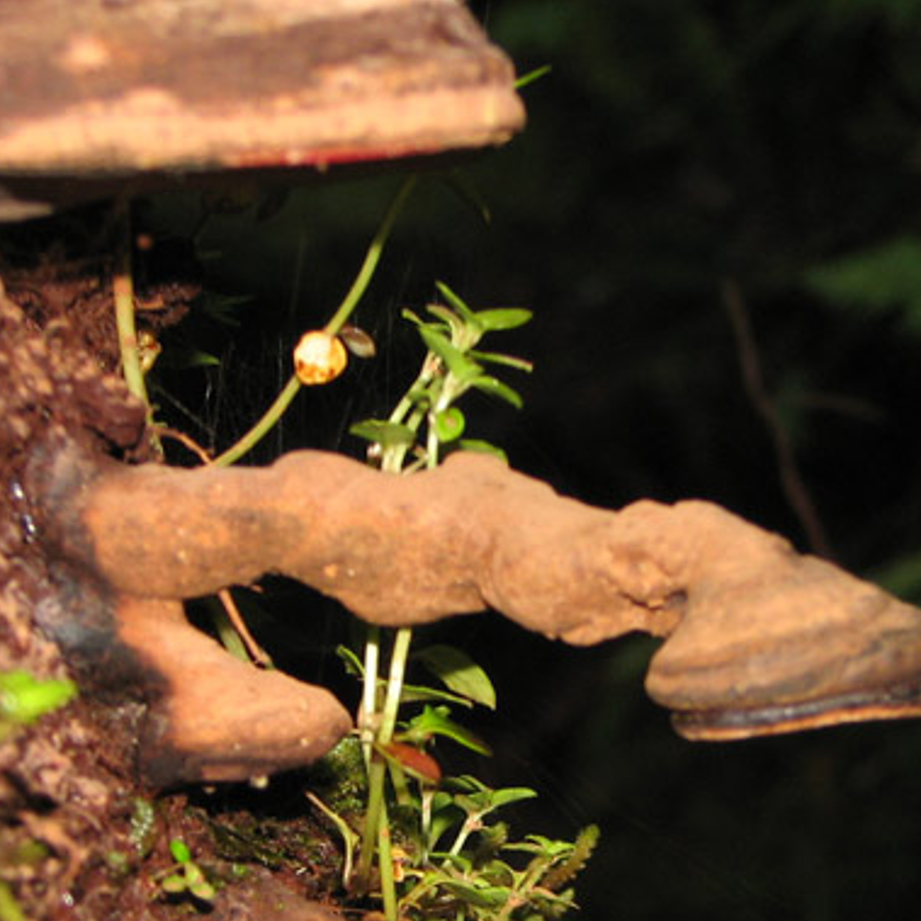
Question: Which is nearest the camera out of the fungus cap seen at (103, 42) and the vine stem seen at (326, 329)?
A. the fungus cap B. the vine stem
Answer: A. the fungus cap

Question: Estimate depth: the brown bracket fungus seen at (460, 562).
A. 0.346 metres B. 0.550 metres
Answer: A. 0.346 metres

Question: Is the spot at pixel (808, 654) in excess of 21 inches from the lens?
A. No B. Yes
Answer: A. No

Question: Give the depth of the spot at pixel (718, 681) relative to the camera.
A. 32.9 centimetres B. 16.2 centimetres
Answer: A. 32.9 centimetres

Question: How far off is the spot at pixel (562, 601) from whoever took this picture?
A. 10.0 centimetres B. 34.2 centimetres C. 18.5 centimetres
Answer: B. 34.2 centimetres

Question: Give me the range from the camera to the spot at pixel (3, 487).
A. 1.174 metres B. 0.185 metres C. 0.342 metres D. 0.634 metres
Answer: C. 0.342 metres

